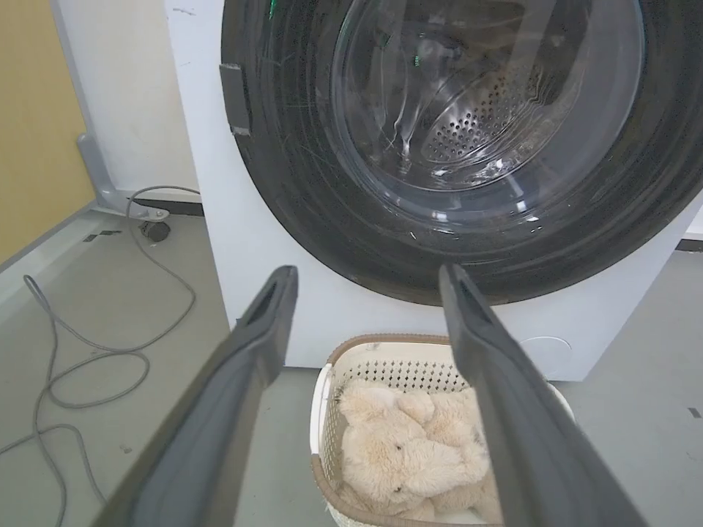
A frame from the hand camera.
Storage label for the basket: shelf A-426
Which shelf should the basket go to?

The basket should go to shelf A-426.

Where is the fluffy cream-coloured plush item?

It is in the basket on the floor, in front of the white machine.

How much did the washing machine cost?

I can't tell the washing machine's price from the photo.

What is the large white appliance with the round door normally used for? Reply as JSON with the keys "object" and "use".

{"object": "washing machine", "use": "washing clothes and other laundry"}

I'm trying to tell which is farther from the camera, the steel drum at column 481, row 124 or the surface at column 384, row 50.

The farther one is the steel drum at column 481, row 124.

